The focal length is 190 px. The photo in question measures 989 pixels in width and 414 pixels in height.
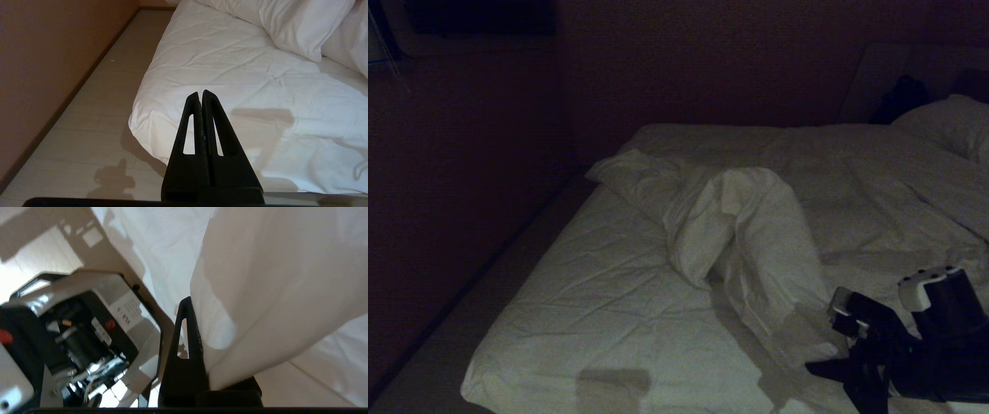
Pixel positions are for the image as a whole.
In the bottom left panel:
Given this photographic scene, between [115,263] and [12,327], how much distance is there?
2.229ft

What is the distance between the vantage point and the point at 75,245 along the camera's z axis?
98.9 centimetres

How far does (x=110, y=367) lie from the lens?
26.59 inches

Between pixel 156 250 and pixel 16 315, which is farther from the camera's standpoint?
pixel 16 315

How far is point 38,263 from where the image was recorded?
995 mm

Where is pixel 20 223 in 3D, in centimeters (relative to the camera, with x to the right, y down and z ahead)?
(-89.7, -47.4, 100.3)

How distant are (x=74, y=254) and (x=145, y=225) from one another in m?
0.89

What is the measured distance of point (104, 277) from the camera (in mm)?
674

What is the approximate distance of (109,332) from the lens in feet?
2.15

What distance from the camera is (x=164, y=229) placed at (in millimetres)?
283

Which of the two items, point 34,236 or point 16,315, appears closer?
point 16,315

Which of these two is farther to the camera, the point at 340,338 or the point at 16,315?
the point at 16,315

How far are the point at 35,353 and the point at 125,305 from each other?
1.091 ft

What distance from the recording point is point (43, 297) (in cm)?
66.3

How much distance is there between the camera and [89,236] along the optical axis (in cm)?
98.7

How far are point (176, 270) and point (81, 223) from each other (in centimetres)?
98.0

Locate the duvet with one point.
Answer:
(258, 293)

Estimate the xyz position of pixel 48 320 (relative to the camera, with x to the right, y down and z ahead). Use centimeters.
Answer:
(-52.3, 3.8, 70.4)
